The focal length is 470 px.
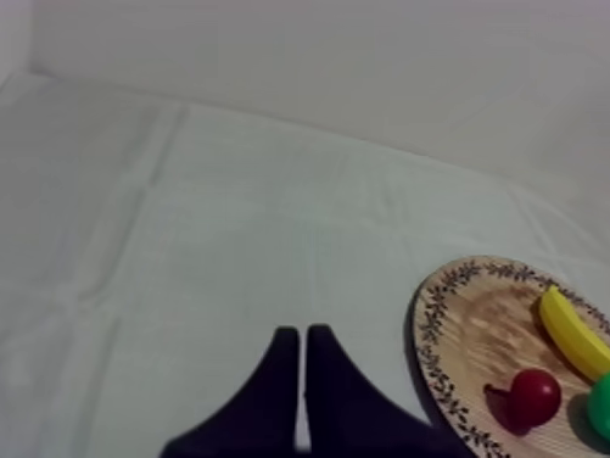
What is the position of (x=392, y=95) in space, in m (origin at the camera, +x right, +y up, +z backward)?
(0.131, 0.199, -0.677)

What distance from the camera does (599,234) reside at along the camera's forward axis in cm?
71.8

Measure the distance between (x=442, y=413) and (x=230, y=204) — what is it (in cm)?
29.2

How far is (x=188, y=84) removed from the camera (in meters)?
0.645

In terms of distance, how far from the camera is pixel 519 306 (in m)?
0.475

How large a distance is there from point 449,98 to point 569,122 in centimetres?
24.0

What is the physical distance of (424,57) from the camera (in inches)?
25.45

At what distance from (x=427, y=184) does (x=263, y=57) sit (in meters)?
0.293

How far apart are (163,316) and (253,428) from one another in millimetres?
292

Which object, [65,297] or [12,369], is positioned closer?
[12,369]

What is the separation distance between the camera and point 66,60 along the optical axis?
0.607m

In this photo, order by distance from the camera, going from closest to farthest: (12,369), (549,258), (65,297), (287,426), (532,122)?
(287,426)
(12,369)
(65,297)
(549,258)
(532,122)

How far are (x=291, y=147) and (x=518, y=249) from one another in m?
0.334

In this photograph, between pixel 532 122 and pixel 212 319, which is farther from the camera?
pixel 532 122

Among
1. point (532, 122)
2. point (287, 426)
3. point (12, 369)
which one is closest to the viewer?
point (287, 426)

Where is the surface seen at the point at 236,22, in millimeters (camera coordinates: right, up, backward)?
(-93, 287, -606)

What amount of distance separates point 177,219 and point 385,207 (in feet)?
0.832

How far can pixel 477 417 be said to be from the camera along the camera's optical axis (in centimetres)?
33.0

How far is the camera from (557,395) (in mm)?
322

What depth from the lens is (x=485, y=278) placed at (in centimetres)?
49.0

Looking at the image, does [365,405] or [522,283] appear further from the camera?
[522,283]

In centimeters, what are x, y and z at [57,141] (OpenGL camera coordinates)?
(-28.6, 10.2, -48.6)

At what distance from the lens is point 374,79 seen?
66.3cm
